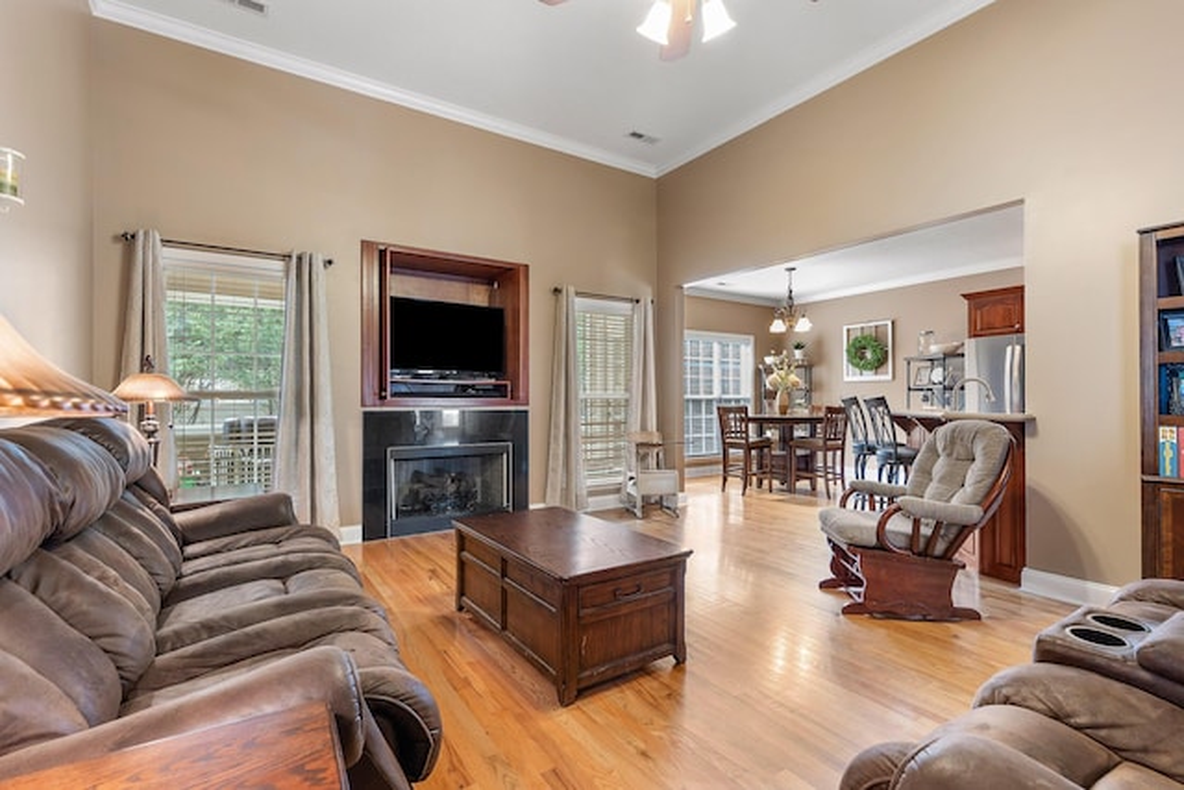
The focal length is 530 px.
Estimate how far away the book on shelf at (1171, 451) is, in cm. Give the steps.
Endpoints: (1170, 425), (1170, 477)
Physical size ≈ 26.4 cm
Size in the image = 477 - 425 = 52 px
Depth = focal length × physical size / size in the image = 530 × 26.4 / 52 = 269.1 cm
